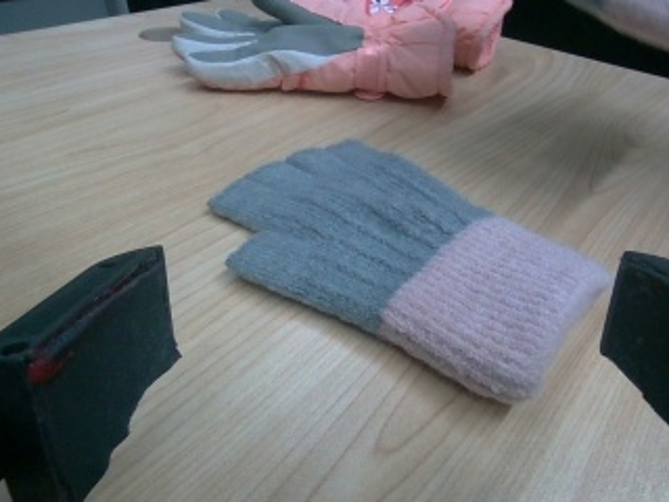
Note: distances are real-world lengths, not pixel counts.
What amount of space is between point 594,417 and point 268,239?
13.1 centimetres

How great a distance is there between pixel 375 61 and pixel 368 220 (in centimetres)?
15.5

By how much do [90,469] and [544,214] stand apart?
214 millimetres

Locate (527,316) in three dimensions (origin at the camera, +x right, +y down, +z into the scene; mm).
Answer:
(62, 21, 143)

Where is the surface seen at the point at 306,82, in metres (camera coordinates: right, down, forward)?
(-0.019, -0.115, 0.311)

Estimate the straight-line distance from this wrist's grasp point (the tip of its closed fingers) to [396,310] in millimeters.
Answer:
44

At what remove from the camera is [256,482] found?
0.121 meters

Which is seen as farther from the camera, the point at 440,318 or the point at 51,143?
the point at 51,143

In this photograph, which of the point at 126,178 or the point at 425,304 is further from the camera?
the point at 126,178

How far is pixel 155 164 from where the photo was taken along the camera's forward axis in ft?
0.805

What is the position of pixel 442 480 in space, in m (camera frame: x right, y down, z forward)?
(0.029, 0.063, 0.123)

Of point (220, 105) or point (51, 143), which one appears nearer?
point (51, 143)

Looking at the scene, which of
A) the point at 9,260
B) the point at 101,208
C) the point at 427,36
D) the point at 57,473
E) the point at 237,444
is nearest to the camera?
the point at 57,473

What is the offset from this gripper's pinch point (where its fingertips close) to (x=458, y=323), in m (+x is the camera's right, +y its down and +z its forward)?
(0.028, 0.016, 0.033)

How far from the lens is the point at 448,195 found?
213 mm

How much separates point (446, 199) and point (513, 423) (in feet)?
0.346

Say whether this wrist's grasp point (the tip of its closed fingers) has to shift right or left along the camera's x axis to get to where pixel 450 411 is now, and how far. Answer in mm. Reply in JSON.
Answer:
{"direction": "right", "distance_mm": 24}

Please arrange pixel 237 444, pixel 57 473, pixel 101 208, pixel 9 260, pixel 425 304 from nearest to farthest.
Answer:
pixel 57 473 → pixel 237 444 → pixel 425 304 → pixel 9 260 → pixel 101 208

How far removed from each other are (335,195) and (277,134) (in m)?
0.089

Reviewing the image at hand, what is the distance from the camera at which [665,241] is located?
0.209 m

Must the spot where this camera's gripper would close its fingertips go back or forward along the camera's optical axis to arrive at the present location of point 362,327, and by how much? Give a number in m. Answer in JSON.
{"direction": "forward", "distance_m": 0.046}

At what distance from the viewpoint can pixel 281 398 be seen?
0.141 m

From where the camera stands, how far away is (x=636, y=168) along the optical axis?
0.858 feet

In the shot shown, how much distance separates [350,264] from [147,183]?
0.401 feet

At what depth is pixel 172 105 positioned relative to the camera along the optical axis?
30.4cm

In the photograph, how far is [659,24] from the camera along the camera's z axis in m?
0.198

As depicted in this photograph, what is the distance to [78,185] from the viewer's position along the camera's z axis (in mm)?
228
